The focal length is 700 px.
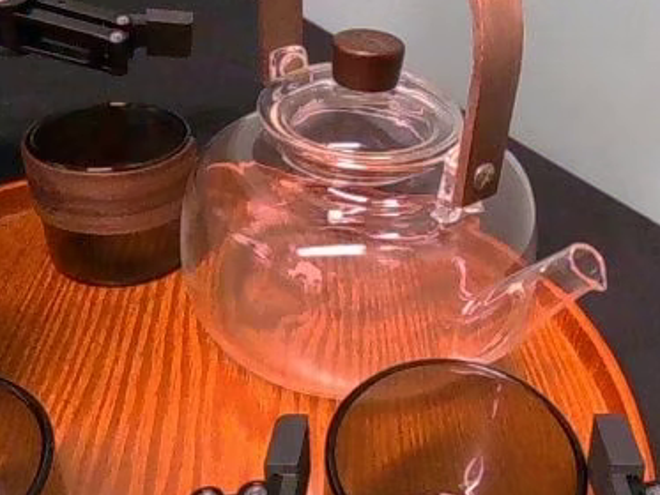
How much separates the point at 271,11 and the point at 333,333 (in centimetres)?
13.9

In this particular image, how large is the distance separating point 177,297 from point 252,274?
0.079 m

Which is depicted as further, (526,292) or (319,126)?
(319,126)

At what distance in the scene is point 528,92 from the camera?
47.1 cm

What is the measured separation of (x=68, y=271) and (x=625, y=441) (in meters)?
0.257

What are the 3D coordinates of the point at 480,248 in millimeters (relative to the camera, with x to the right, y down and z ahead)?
(53, 0, 243)

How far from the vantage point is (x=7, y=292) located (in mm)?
327

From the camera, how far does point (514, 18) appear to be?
0.667ft

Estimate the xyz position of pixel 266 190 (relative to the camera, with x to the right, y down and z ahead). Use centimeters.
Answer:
(-2.2, -2.1, 25.9)

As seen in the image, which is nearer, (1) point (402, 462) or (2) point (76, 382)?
(1) point (402, 462)

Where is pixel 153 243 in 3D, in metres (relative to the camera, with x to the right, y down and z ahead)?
(-0.077, -0.002, 0.323)

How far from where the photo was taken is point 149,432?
0.262 metres

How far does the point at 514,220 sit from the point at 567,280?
0.160 ft

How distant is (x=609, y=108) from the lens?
41.5cm

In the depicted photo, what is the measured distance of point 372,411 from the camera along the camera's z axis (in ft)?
0.625

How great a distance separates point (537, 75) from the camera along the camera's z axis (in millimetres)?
460

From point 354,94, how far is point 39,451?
0.507 ft

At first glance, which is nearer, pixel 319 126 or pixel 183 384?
pixel 319 126

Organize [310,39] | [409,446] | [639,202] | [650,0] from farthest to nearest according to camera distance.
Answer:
1. [310,39]
2. [639,202]
3. [650,0]
4. [409,446]

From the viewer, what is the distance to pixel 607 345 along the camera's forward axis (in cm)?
30.8

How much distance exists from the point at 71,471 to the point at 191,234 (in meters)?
0.093

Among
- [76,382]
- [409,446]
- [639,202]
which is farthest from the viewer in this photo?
[639,202]

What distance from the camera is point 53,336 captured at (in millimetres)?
304
